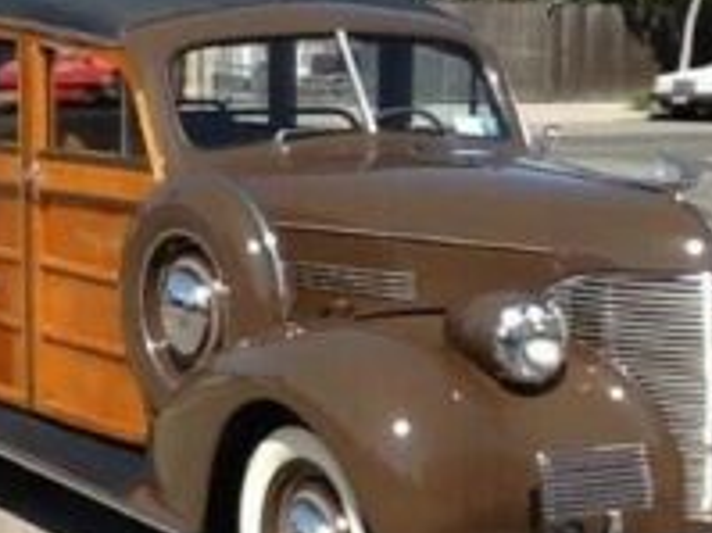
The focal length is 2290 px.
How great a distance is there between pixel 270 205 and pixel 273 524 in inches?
33.7

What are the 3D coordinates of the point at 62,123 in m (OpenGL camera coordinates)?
(-0.89, 0.44, -6.97)

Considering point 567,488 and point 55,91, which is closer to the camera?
point 567,488

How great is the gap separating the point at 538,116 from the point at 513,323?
31.0 m

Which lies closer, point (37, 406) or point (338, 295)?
point (338, 295)

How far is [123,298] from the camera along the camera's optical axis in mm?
6466

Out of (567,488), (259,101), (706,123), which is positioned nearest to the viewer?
(567,488)

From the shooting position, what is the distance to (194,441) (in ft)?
19.4

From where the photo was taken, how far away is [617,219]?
5.79 meters

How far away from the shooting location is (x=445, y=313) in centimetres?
578

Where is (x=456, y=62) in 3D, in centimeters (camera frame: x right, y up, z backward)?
(31, 64, -723)

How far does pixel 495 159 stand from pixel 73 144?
4.20 feet

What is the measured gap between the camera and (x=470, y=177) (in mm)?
6191

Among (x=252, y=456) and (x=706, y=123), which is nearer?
(x=252, y=456)

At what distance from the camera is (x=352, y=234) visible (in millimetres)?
5983

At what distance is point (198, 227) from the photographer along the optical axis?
20.3 ft

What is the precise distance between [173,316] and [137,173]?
51 cm

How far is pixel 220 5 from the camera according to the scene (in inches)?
271

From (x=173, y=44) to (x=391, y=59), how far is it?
0.74 metres

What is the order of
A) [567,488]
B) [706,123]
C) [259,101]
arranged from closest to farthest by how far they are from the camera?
[567,488] < [259,101] < [706,123]

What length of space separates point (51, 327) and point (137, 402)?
1.81 feet

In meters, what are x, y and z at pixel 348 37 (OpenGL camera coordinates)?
(-0.02, 0.70, -6.98)

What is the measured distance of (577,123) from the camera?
115 ft
